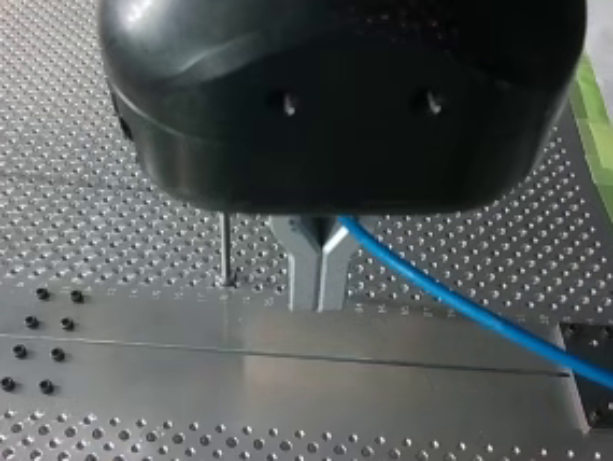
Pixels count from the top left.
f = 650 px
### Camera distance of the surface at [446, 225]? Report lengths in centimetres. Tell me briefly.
The surface at [446, 225] lies at roughly 66.0 centimetres from the camera.

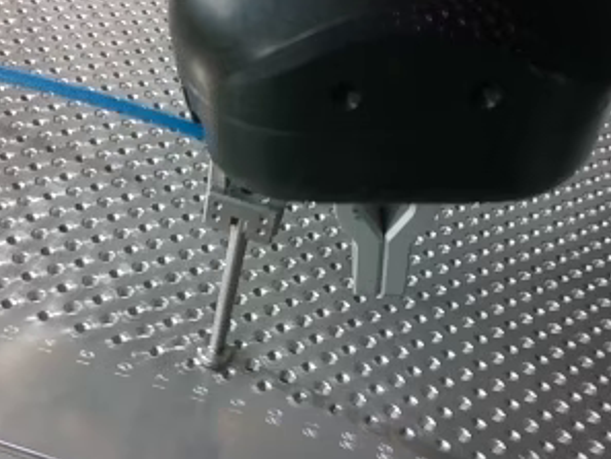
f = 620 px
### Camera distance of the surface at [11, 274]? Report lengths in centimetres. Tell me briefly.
The surface at [11, 274] lies at roughly 34.9 centimetres from the camera.

